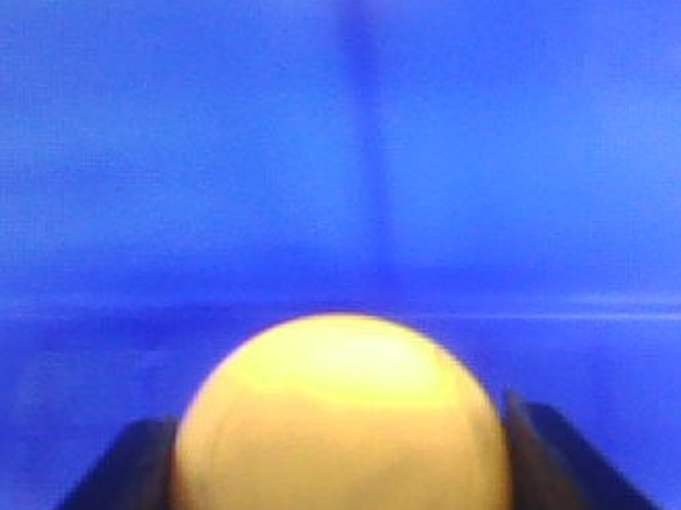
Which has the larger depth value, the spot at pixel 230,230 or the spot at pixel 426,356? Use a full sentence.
Looking at the spot at pixel 230,230 and the spot at pixel 426,356, the one further back is the spot at pixel 230,230.
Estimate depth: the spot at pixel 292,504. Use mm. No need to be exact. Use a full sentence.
Judging by eye, the spot at pixel 292,504 is 102 mm from the camera.
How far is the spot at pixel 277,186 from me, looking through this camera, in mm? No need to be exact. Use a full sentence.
From the viewpoint of this photo, the spot at pixel 277,186 is 132 mm away.
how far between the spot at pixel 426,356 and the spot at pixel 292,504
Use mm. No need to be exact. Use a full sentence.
The Euclidean distance from the spot at pixel 426,356 to the spot at pixel 292,504 measures 22 mm.
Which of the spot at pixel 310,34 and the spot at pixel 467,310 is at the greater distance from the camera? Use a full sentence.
Between the spot at pixel 310,34 and the spot at pixel 467,310, the object deeper in the scene is the spot at pixel 467,310.
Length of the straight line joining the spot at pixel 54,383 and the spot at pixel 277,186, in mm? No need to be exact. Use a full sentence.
The distance separating the spot at pixel 54,383 and the spot at pixel 277,186 is roughly 82 mm.
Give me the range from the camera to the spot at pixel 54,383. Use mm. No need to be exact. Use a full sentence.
The z-distance from the camera to the spot at pixel 54,383 is 191 mm.
